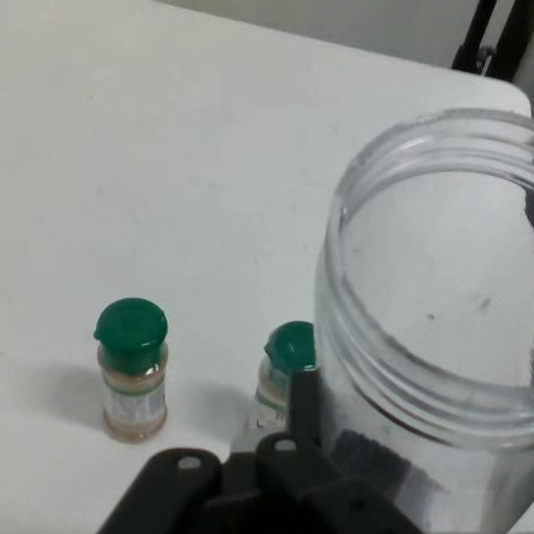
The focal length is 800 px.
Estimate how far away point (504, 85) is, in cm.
76.4
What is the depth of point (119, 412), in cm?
46.6
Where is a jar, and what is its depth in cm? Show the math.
Pixel: (129, 333)
Endpoints: (101, 370), (164, 370)
Size in pixels = 164 - 101 = 63 px
Physical size ≈ 3.3 cm
Distance = focal length × physical size / size in pixels = 800 × 3.3 / 63 = 41.9 cm
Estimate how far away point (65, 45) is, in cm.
70.1
